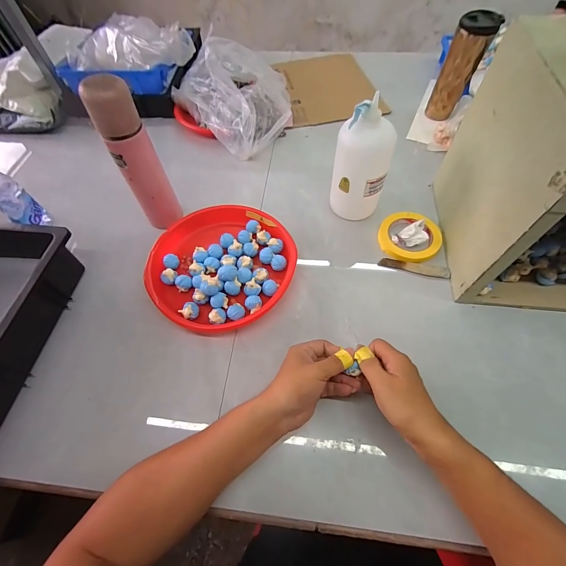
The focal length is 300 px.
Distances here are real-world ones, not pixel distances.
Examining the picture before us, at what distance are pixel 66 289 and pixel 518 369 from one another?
71.7 cm

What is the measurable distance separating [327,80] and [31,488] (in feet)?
3.50

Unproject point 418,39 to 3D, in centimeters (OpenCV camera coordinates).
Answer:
(77.0, -137.9, 169.7)

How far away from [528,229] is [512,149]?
0.12m

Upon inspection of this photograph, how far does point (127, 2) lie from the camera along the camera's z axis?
1717 mm

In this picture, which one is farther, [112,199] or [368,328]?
[112,199]

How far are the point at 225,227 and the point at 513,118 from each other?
461 mm

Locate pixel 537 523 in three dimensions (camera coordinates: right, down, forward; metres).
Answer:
(0.238, 0.225, 0.280)

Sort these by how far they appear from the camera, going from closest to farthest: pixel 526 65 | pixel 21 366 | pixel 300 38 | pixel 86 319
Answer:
pixel 526 65 → pixel 21 366 → pixel 86 319 → pixel 300 38

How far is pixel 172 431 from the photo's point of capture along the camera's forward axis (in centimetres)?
41.5

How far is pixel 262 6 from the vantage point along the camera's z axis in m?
1.66

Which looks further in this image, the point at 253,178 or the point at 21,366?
the point at 253,178

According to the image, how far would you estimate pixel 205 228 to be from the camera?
569 millimetres

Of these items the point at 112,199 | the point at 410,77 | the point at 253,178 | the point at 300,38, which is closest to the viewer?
the point at 253,178

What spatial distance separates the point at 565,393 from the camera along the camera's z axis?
0.41m

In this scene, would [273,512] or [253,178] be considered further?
[253,178]

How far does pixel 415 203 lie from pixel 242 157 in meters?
0.39

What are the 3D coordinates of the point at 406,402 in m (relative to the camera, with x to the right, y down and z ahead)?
(0.135, 0.131, 0.328)

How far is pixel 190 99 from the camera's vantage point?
68.4 centimetres

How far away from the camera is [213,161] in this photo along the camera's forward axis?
680 mm

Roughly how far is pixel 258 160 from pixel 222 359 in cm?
46.4

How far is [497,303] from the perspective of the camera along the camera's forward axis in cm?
47.8

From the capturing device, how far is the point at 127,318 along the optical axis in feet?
1.66
